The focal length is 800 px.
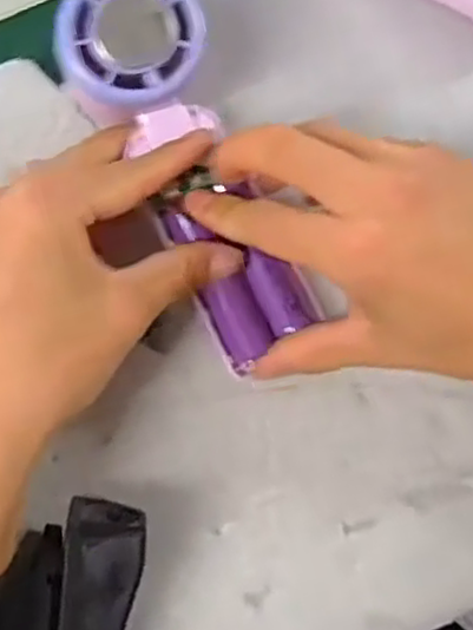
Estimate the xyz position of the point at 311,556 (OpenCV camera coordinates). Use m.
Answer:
(0.027, 0.090, 0.331)

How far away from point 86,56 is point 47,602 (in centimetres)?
19.1

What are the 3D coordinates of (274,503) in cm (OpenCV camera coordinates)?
(1.3, 7.1, 33.0)

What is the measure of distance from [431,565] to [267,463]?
0.230ft

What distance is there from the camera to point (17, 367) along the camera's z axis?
251 mm

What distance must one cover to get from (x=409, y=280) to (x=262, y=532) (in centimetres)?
12.5

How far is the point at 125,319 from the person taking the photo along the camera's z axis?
0.888 feet

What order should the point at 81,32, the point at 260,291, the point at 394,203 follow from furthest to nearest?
the point at 260,291
the point at 81,32
the point at 394,203

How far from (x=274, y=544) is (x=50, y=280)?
0.143 meters

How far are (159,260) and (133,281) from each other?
16 mm

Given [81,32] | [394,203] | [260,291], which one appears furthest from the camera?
[260,291]

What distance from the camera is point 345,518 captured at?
1.093ft

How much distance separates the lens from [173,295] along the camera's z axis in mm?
289

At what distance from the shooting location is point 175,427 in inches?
13.02

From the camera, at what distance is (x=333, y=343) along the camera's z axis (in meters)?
0.305

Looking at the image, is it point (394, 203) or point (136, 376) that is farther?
point (136, 376)

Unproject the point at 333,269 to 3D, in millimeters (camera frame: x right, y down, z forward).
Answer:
(31, -16, 266)

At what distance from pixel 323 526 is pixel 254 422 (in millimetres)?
46

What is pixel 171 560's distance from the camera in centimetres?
32.4

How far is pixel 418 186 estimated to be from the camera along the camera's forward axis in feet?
0.861

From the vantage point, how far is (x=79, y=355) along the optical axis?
10.16 inches

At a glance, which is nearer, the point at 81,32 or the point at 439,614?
the point at 81,32
